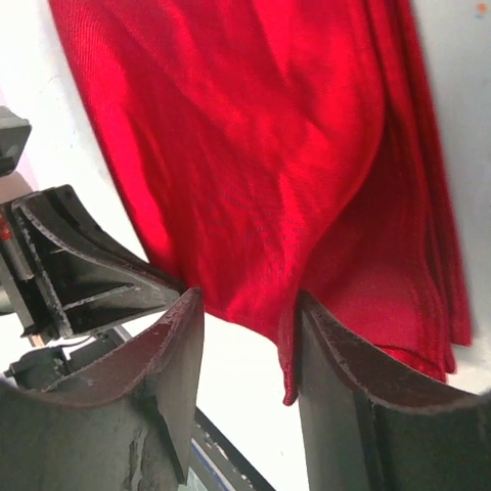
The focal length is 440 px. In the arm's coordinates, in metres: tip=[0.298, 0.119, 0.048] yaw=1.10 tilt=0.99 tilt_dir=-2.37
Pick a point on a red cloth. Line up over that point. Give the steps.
Red cloth: at (259, 102)
Where the gripper would land: (323, 260)
Gap right in the picture ≈ -0.041 m
Gap up in the picture ≈ 0.048 m
Picture right, in the arm's axes = (cos(yaw), sin(yaw)) = (cos(1.10), sin(1.10)) = (0.454, 0.891)
Picture up, in the arm's axes = (-sin(yaw), cos(yaw)) = (-0.891, 0.454)
Move = gap right · picture right + gap up · picture up = -0.041 · (0.454, 0.891) + 0.048 · (-0.891, 0.454) = (-0.061, -0.015) m
New position = tip + move = (0.298, 0.119) + (-0.061, -0.015) = (0.237, 0.104) m
Length of the move = √((-0.061)² + (-0.015)²) = 0.063 m
Lined up before the move (within 0.02 m)? 0.063 ≥ 0.02, so no
